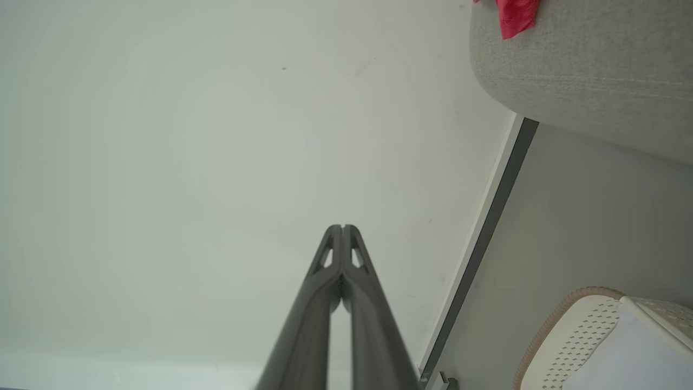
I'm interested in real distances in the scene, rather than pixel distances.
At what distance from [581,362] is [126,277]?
1.109 metres

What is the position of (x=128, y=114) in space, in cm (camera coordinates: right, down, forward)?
(-47.8, -22.3, 55.9)

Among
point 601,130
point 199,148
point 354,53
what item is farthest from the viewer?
point 199,148

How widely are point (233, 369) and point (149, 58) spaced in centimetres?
104.8

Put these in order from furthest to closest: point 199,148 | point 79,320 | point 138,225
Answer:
1. point 79,320
2. point 138,225
3. point 199,148

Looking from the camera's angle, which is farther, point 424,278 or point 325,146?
point 424,278

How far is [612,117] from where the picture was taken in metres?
0.187

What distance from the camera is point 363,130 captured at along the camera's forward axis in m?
0.607

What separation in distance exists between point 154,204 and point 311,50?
535 mm

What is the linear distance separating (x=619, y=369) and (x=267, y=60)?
808mm

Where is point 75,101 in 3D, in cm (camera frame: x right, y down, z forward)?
(-58.7, -24.7, 53.6)

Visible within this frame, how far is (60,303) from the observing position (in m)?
0.790

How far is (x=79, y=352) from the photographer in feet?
2.989

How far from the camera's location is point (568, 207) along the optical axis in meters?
0.535

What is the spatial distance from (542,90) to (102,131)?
0.807 meters

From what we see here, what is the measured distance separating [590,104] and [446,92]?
1.392ft

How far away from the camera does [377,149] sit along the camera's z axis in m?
0.630

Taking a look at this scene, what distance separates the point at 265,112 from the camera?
57.8 cm

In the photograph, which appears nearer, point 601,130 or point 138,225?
point 601,130

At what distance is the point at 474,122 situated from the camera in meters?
0.609

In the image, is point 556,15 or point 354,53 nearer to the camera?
point 556,15

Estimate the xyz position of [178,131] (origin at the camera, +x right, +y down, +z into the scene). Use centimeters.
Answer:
(-37.7, -19.0, 58.5)

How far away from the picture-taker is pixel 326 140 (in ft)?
2.012
